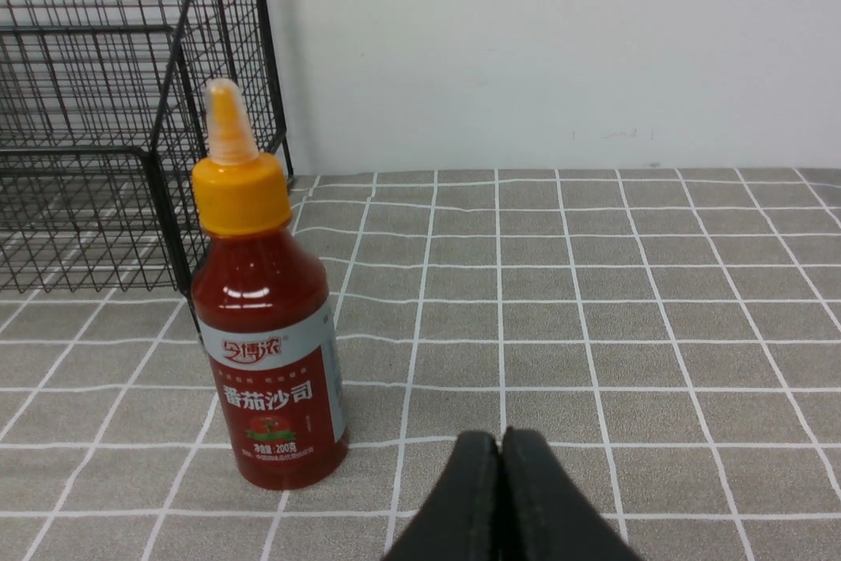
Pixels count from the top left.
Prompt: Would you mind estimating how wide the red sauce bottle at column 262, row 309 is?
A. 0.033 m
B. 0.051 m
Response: B

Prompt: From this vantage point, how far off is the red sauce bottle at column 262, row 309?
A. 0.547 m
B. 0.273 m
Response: B

